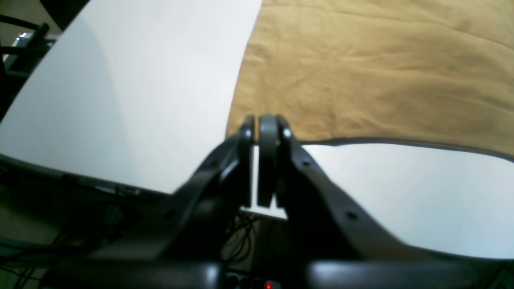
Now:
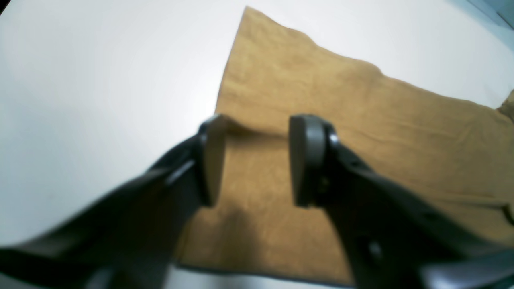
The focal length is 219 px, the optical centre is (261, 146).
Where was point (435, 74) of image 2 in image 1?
out of view
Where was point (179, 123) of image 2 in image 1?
out of view
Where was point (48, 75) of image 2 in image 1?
out of view
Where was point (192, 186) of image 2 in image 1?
on the gripper
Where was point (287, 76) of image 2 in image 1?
out of view
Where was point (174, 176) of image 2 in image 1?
on the gripper
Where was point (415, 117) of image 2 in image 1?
out of view
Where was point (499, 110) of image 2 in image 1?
out of view
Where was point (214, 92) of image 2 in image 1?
out of view
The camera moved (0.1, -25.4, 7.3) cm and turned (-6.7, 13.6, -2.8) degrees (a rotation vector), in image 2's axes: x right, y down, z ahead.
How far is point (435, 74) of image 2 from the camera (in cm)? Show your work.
Match in image 1: out of view, so can't triangulate
Depth by eye ~ 30.4 cm
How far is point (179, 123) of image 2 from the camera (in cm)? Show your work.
Match in image 1: out of view, so can't triangulate
Depth by eye ~ 20.2 cm
